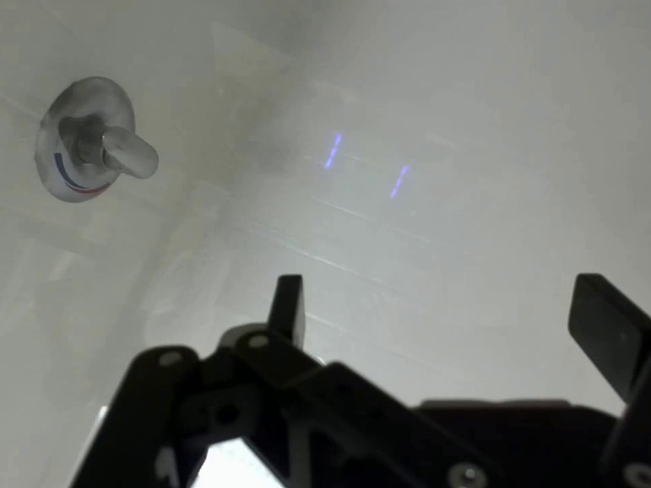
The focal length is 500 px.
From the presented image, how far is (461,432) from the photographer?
90 mm

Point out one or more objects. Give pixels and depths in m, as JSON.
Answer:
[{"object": "shower valve", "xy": [90, 139], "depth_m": 0.677}]

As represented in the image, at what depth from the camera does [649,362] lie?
4.30 inches

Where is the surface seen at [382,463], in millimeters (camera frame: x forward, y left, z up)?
(75, -9, -33)

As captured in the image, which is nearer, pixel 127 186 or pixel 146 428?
pixel 146 428

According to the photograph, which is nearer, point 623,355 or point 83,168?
point 623,355

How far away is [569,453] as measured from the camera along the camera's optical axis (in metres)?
0.083

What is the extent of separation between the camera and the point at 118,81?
28.01 inches

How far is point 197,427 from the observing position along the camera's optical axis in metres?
0.113

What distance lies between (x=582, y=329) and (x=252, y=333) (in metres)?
0.104

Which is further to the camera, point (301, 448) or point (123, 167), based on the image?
point (123, 167)

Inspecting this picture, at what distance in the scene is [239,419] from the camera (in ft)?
0.382

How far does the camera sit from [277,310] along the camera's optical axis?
13.2 centimetres

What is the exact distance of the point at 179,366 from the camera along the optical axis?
0.106 m

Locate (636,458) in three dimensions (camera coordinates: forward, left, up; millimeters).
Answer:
(71, -45, -31)

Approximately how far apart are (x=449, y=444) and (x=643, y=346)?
0.255 ft

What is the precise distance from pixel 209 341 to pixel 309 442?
2.939 feet

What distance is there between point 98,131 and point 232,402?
658 millimetres
